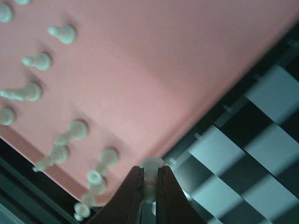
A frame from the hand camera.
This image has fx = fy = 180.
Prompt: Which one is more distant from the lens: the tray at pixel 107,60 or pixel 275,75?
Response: The tray at pixel 107,60

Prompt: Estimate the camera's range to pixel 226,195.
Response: 16.5 centimeters

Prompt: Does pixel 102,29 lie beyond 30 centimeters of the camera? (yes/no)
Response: No

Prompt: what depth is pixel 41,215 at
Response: 22.4 centimeters

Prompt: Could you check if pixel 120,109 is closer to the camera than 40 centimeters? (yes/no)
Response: Yes

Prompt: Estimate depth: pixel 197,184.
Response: 16.7 centimeters

